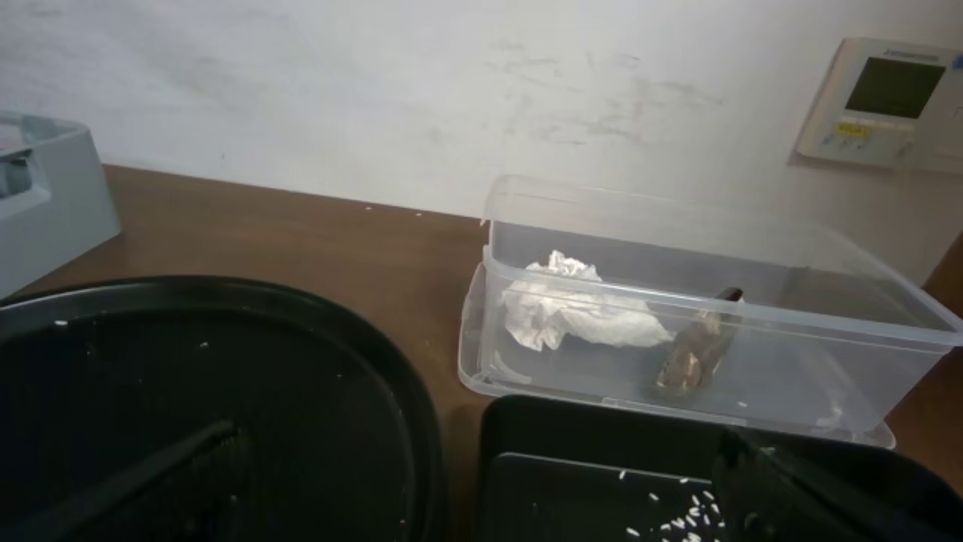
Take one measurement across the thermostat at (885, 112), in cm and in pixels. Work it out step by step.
Real span ≈ 12.8 cm
Endpoints: (879, 164), (895, 42)
Apparent span = √((895 − 879)² + (164 − 42)²) = 123 px
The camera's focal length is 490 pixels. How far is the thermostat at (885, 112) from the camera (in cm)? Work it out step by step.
Depth = focal length × real span / apparent span = 490 × 12.8 / 123 = 51.0 cm
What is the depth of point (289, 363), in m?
0.350
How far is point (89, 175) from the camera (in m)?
0.440
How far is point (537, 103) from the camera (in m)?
0.557
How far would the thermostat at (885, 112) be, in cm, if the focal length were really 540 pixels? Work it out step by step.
Depth = focal length × real span / apparent span = 540 × 12.8 / 123 = 56.2 cm
